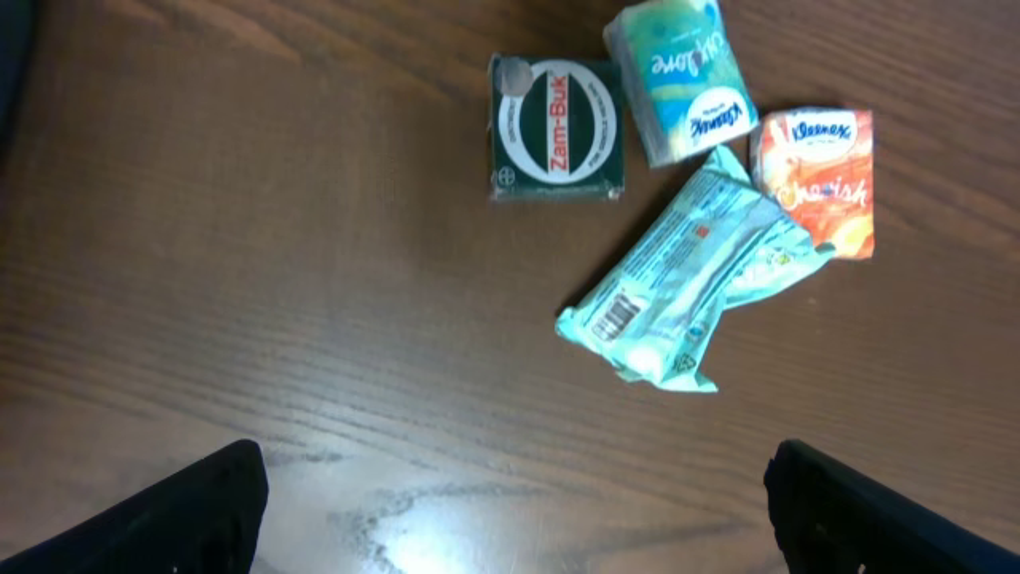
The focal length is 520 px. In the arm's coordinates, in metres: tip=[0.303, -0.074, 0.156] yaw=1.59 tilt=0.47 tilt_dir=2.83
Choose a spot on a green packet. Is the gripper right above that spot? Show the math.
Green packet: at (724, 252)
Going straight down, the gripper lands at: (457, 352)
Error right in the picture ≈ 0.122 m
Error up in the picture ≈ 0.051 m
Picture right, in the arm's axes = (cos(yaw), sin(yaw)) = (cos(1.59), sin(1.59)) = (-0.019, 1.000)
Picture up, in the arm's axes = (-sin(yaw), cos(yaw)) = (-1.000, -0.019)
Move = error right · picture right + error up · picture up = 0.122 · (-0.019, 1.000) + 0.051 · (-1.000, -0.019) = (-0.053, 0.121) m
Goal = tip + move = (0.303, -0.074) + (-0.053, 0.121) = (0.250, 0.047) m
Length of the move = √((-0.053)² + 0.121²) = 0.132 m
Lined up (within 0.02 m)? 0.132 ≥ 0.02, so no
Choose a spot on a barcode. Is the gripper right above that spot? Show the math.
Barcode: at (625, 310)
Going straight down, the gripper lands at: (457, 352)
Error right in the picture ≈ 0.077 m
Error up in the picture ≈ 0.023 m
Picture right, in the arm's axes = (cos(yaw), sin(yaw)) = (cos(1.59), sin(1.59)) = (-0.019, 1.000)
Picture up, in the arm's axes = (-sin(yaw), cos(yaw)) = (-1.000, -0.019)
Move = error right · picture right + error up · picture up = 0.077 · (-0.019, 1.000) + 0.023 · (-1.000, -0.019) = (-0.024, 0.077) m
Goal = tip + move = (0.303, -0.074) + (-0.024, 0.077) = (0.279, 0.003) m
Length of the move = √((-0.024)² + 0.077²) = 0.081 m
Lined up (within 0.02 m)? 0.081 ≥ 0.02, so no
